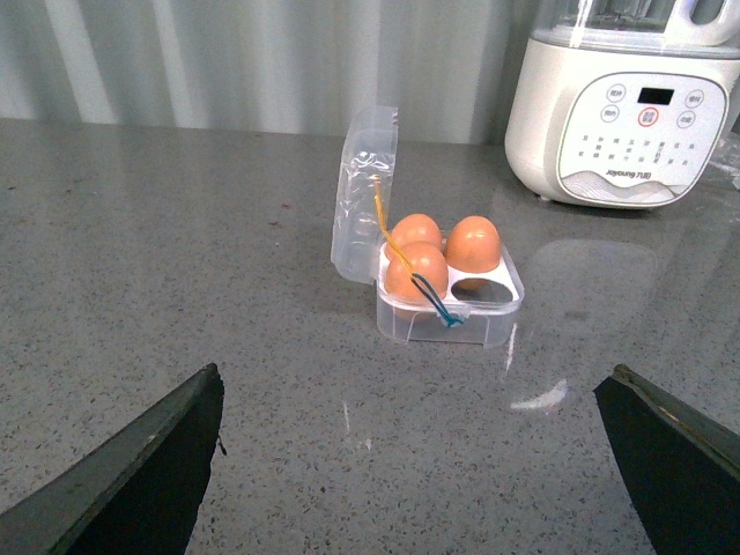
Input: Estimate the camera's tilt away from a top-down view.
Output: approx. 58 degrees
